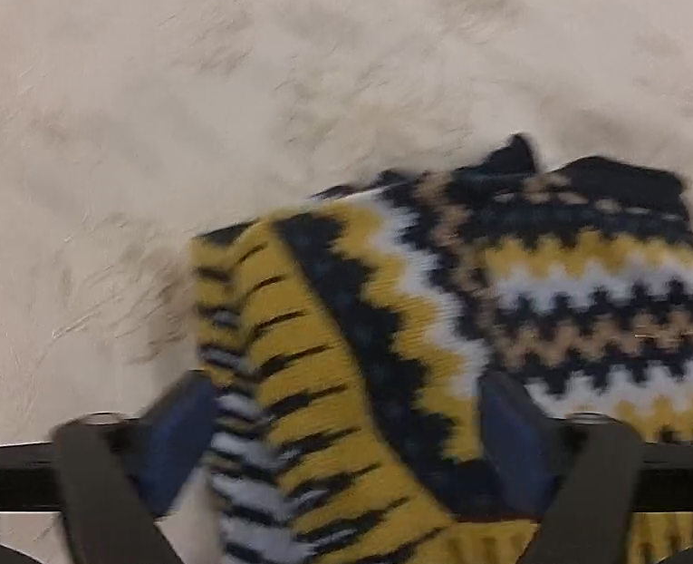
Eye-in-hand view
Of point <542, 84> and point <270, 513>, the lower depth value goes to point <270, 513>.
Between point <604, 535> and point <544, 447>, the nearer to the camera turns out to be point <604, 535>.
Measured point to point, point <604, 535> and point <270, 513> are 16.3 cm apart.
The camera sees point <462, 114> at a depth of 34.5 cm.
